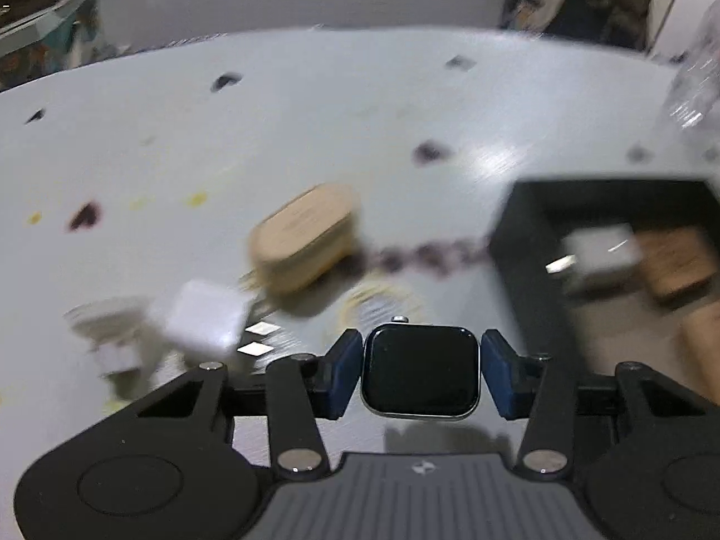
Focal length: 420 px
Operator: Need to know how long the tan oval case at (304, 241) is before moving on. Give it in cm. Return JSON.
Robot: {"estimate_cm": 7.3}
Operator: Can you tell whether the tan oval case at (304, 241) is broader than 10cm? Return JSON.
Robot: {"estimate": false}
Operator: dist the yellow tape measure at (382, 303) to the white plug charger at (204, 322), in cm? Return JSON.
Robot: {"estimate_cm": 9.8}
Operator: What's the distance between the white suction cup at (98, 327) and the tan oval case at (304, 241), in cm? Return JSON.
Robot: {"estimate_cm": 12.6}
